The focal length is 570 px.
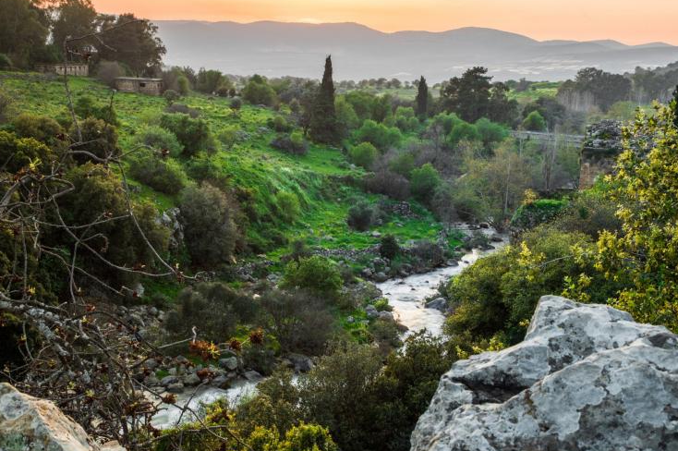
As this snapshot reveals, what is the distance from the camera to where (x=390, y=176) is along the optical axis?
2047 inches

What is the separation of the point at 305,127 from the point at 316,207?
19.8 metres

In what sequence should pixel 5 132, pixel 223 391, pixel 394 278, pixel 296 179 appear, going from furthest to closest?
1. pixel 296 179
2. pixel 394 278
3. pixel 5 132
4. pixel 223 391

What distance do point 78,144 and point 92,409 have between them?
1.83 metres

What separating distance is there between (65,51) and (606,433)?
452 centimetres

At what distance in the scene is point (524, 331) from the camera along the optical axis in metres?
17.3

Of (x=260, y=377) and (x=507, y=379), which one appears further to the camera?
(x=260, y=377)

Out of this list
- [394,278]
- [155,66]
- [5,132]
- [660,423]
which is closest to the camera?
[660,423]

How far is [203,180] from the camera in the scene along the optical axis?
35328mm

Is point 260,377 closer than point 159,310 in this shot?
Yes

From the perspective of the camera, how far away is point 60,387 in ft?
13.3

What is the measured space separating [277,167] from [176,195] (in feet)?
50.2

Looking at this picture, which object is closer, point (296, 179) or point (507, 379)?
point (507, 379)

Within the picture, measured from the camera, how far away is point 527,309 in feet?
55.7

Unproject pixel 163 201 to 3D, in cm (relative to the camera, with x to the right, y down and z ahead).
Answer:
(-948, -128, 3100)

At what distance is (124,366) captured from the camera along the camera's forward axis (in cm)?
364

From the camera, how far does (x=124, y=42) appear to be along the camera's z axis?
2800 inches

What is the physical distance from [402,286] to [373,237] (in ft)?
26.1

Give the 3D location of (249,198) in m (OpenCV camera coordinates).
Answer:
(-5.97, -1.82, 38.31)

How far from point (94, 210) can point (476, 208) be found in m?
33.1

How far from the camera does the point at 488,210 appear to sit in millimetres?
46872

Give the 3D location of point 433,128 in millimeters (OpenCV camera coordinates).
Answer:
(11511, -11734, 69619)

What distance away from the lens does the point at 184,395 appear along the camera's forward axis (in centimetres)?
1865
